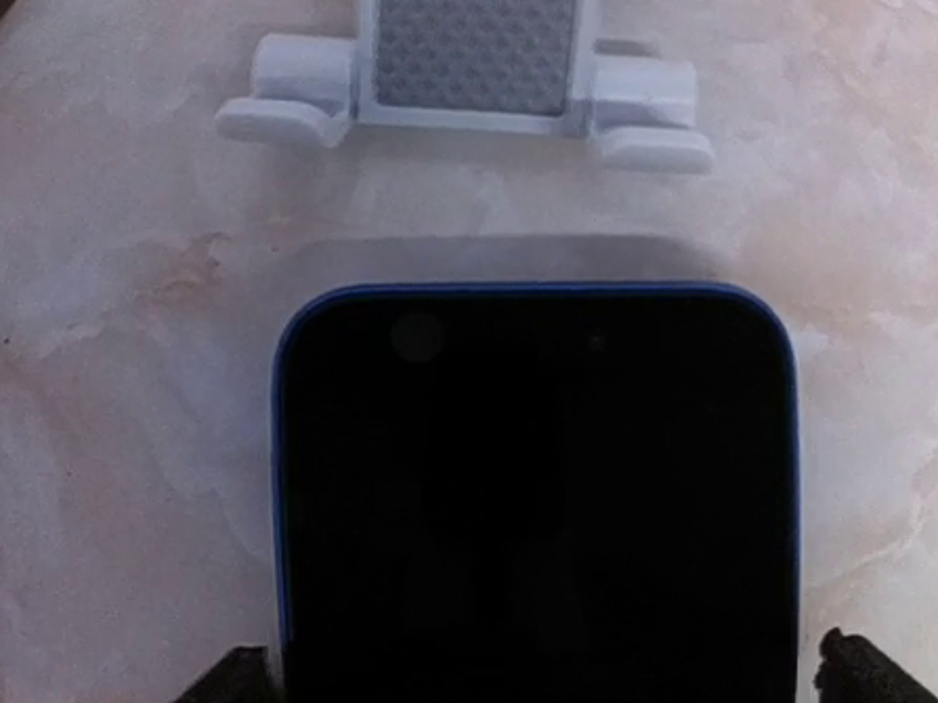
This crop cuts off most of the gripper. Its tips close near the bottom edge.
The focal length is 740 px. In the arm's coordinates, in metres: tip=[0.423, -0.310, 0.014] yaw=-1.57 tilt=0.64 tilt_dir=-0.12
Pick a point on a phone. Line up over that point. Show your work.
Phone: pixel (540, 481)
Where the gripper would land: (548, 687)
Offset right in the image ~ -0.001 m
Offset up in the image ~ 0.029 m
Image right, in the arm's axes = (cos(yaw), sin(yaw)) = (cos(-1.57), sin(-1.57)) = (0.001, -1.000)
Image up, in the arm's axes = (-sin(yaw), cos(yaw)) = (1.000, 0.001)
Move = offset right * image right + offset up * image up = -0.001 * (0.001, -1.000) + 0.029 * (1.000, 0.001) = (0.029, 0.001) m
New position = tip + move = (0.423, -0.310) + (0.029, 0.001) = (0.452, -0.309) m
Distance to move = sqrt(0.029**2 + 0.001**2) = 0.029 m
Already lined up (within 0.02 m)? 0.029 >= 0.02, so no
